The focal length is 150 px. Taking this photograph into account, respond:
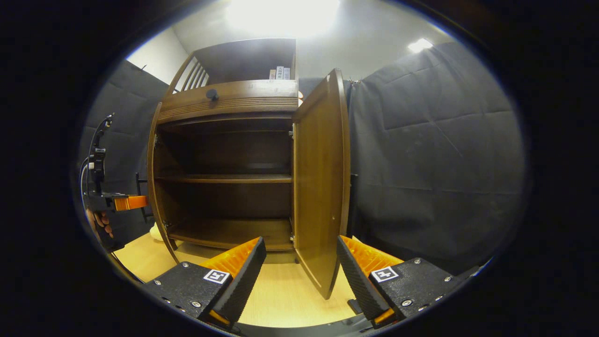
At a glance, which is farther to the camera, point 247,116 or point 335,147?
point 247,116

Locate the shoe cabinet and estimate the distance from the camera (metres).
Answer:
(224, 140), 0.668 metres

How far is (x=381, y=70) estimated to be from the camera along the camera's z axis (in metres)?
0.775

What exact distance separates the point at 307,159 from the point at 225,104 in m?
0.326

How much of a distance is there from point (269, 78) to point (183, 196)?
2.622 feet

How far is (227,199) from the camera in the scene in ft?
2.302

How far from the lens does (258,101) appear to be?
40.2 centimetres

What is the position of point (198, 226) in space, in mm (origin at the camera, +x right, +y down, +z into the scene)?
(-458, 279, 521)

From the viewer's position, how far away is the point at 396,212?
0.676 meters

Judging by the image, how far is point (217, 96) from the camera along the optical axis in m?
0.362

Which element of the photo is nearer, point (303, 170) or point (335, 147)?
point (335, 147)

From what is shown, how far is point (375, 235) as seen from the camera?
0.769 meters

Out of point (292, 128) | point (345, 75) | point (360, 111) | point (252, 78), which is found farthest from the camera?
point (345, 75)

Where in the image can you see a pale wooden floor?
[281,299]

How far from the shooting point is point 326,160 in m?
0.234

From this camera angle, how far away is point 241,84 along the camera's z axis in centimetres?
39.4

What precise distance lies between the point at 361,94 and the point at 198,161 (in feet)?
4.240

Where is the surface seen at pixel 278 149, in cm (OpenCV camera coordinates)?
(-10.7, -12.7, 72.2)

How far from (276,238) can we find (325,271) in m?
0.329
